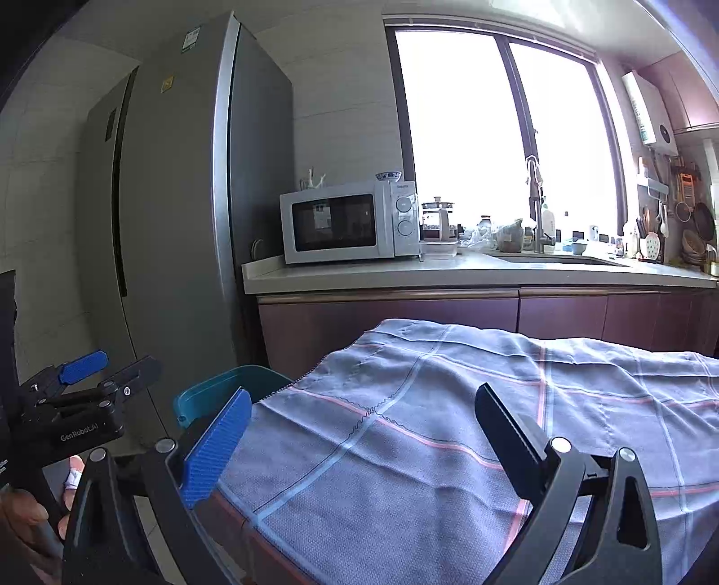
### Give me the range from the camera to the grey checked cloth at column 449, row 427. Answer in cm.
approximately 24.1 centimetres

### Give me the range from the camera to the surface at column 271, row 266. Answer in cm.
approximately 86.9 centimetres

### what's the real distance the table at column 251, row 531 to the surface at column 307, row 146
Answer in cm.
approximately 135.9 centimetres

